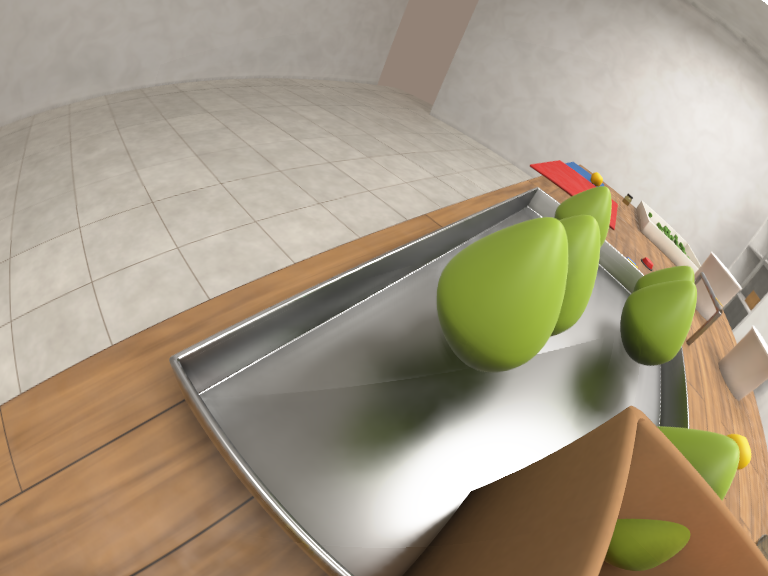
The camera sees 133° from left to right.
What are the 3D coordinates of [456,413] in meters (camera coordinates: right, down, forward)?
(0.088, 0.153, 0.376)

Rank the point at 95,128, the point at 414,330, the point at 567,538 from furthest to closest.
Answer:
the point at 95,128
the point at 414,330
the point at 567,538

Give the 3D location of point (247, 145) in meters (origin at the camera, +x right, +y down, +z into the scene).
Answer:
(-1.164, -1.215, 2.478)

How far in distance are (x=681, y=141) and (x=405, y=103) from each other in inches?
186.69

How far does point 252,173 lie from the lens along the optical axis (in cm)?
218.5

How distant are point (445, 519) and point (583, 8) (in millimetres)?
5822

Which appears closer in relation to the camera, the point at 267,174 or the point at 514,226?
the point at 514,226

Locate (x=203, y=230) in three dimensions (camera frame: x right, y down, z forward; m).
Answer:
(-1.004, -0.320, 1.634)

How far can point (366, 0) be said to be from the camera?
170.27 inches

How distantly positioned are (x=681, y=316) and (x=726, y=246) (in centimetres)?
512.4

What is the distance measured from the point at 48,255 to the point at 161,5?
11.916ft

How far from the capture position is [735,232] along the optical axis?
107.82 inches

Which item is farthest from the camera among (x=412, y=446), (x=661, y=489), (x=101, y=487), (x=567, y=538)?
(x=412, y=446)

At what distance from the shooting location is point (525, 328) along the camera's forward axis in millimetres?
282

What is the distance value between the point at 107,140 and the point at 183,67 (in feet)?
7.108

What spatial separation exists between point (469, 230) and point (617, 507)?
0.575 metres

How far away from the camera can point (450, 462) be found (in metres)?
0.327

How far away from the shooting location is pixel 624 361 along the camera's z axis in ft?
1.889

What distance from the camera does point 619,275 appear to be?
0.852m

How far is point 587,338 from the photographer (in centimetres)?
58.3

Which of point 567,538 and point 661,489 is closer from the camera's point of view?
point 567,538

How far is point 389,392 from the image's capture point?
37.0cm

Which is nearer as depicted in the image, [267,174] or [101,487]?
[101,487]
